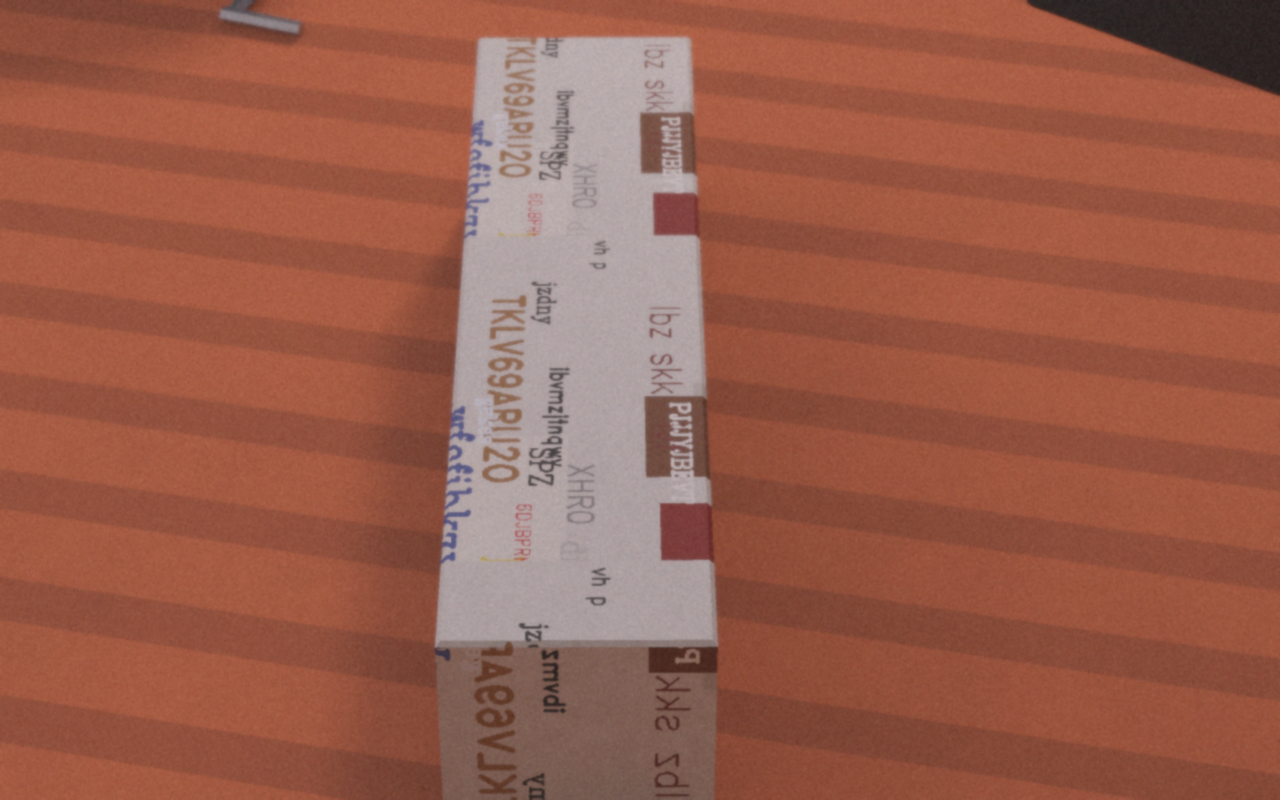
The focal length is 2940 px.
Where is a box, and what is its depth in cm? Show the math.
Pixel: (579, 437)
Opposite edges: (451, 419), (707, 419)
Apparent span = 707 - 451 = 256 px
True span ≈ 4.5 cm
Distance from the camera = focal length * true span / apparent span = 2940 * 4.5 / 256 = 51.7 cm
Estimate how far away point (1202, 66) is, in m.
0.522
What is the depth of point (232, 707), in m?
0.508
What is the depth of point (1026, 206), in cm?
63.7
